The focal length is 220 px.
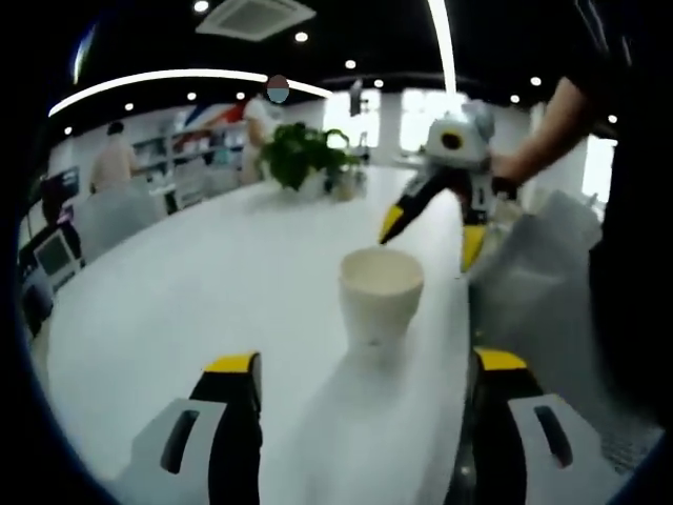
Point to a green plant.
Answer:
[305, 156]

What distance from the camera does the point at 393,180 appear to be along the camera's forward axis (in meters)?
1.285

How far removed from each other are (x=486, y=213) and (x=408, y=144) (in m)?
5.098

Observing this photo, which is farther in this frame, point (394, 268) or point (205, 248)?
point (205, 248)

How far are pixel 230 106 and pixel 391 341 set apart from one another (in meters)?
6.122

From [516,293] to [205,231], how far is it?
2.505 ft

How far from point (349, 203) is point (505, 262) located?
585 millimetres

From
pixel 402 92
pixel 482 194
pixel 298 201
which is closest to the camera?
pixel 482 194

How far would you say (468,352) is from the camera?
9.07 inches

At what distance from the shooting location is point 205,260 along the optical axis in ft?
1.351

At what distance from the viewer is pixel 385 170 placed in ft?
5.522

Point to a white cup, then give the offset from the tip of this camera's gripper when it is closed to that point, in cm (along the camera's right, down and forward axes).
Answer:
(381, 295), offset (1.8, -2.4, 3.5)

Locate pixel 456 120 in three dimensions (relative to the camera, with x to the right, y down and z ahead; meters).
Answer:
(0.105, -0.149, 0.192)

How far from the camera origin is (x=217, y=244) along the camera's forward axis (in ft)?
1.588

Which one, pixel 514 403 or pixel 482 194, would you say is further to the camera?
pixel 482 194

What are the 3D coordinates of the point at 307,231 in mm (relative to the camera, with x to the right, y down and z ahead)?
(-130, -67, 546)

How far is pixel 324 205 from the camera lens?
0.764 m

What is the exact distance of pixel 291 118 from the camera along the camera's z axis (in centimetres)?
511.5

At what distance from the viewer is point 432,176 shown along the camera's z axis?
0.253 meters
